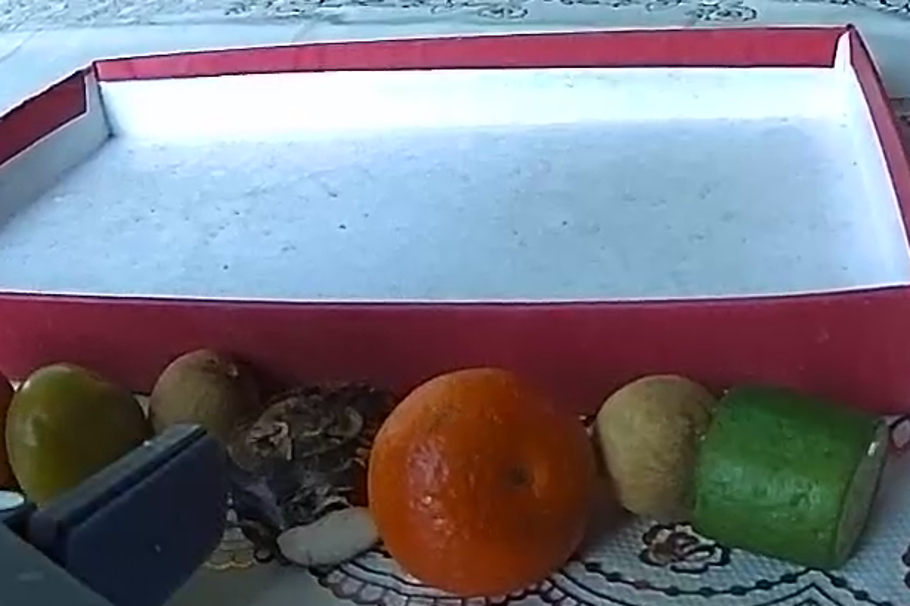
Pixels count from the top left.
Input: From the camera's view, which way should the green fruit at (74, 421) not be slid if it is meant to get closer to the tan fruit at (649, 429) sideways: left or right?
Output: left
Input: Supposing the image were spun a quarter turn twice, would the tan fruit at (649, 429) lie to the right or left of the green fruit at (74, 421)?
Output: left
